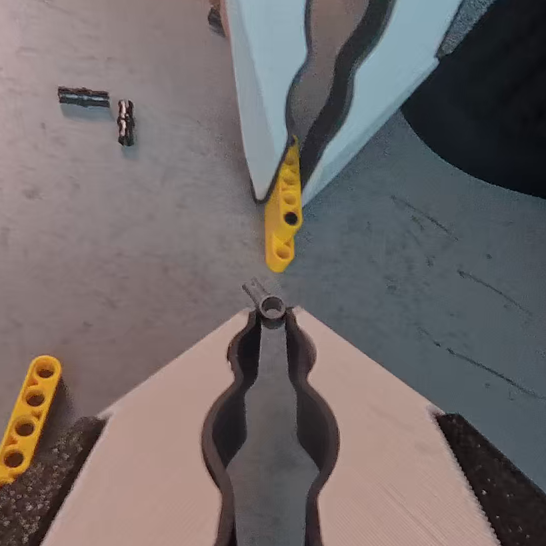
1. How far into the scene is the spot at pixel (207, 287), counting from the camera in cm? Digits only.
17.9
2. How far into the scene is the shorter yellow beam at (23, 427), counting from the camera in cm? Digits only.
13.8
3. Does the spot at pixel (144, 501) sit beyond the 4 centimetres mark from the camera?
Yes
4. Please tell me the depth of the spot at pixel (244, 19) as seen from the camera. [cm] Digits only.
15.9
